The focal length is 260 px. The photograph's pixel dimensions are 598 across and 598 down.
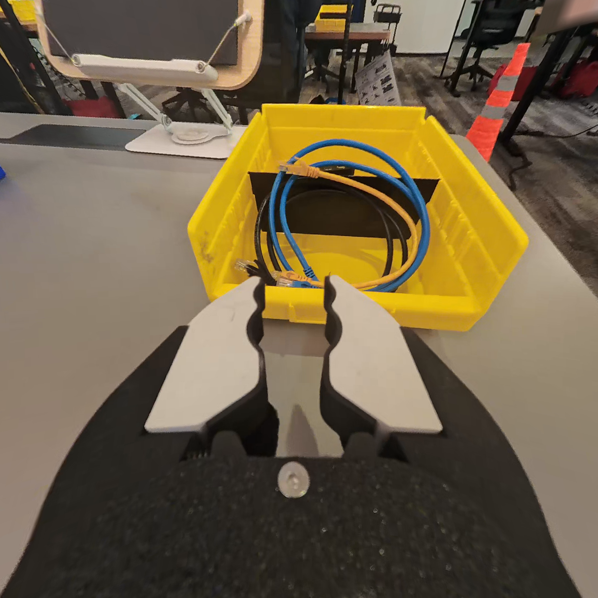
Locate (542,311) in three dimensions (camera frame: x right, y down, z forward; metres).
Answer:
(0.236, 0.013, 0.257)

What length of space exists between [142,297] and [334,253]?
21.1cm

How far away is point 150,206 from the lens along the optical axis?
37.3 cm

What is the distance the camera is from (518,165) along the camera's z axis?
2.013 metres

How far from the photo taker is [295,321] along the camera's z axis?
0.696 ft

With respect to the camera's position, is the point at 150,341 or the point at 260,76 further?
the point at 260,76

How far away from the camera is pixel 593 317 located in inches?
9.96

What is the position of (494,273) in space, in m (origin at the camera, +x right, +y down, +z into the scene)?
(0.130, -0.017, 0.177)

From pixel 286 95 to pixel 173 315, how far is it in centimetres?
178.5

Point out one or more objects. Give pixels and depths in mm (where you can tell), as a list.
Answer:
- blue cord (420, 203)
- orange cord (412, 226)
- black cord (259, 230)
- orange cone (497, 102): 1362 mm
- yellow bin (474, 237): 202 mm
- small dark box (339, 170)

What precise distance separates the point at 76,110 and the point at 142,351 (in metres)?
2.798

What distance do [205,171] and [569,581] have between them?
528 millimetres

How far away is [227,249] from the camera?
0.226 meters

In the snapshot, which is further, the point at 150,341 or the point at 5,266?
the point at 5,266

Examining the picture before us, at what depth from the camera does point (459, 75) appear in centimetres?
328.1

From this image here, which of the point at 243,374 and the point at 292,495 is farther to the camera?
the point at 243,374

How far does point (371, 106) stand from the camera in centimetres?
33.7

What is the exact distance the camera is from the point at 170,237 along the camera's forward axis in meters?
0.326
